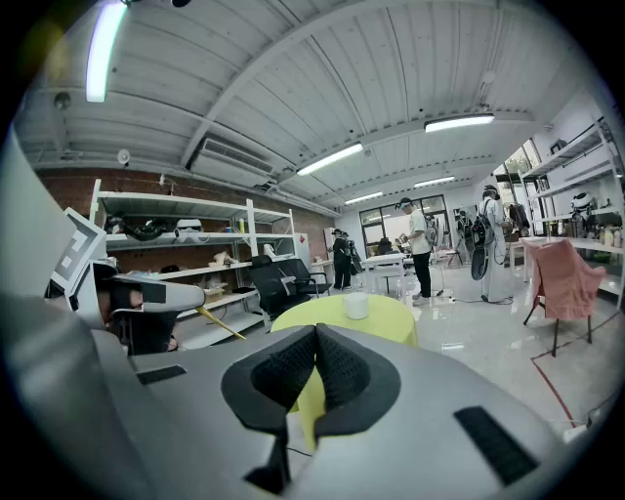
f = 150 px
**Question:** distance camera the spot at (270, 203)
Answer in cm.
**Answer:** 377.7

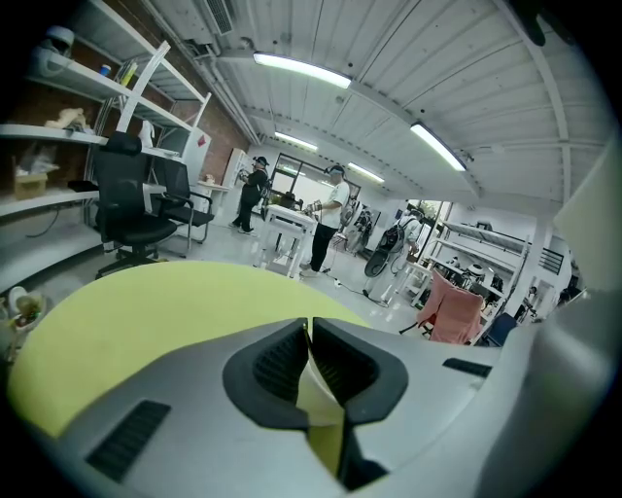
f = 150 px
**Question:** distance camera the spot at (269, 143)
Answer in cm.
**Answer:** 478.9

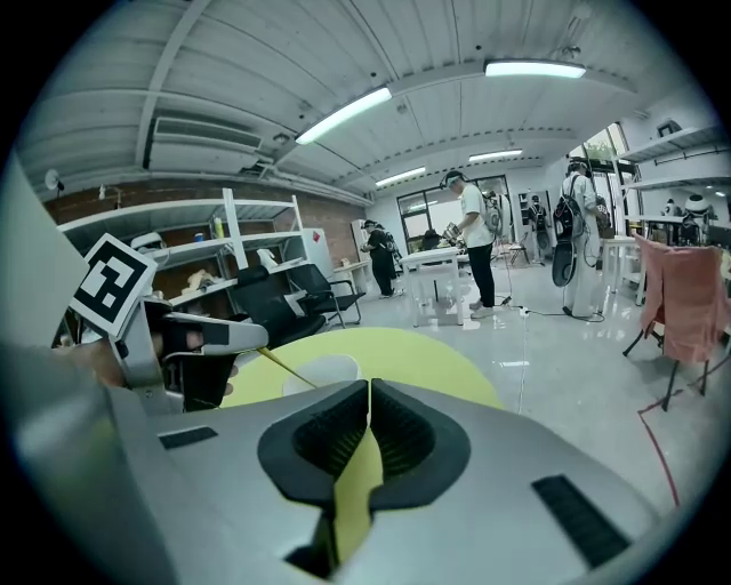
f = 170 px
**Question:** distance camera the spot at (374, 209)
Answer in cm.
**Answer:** 574.1

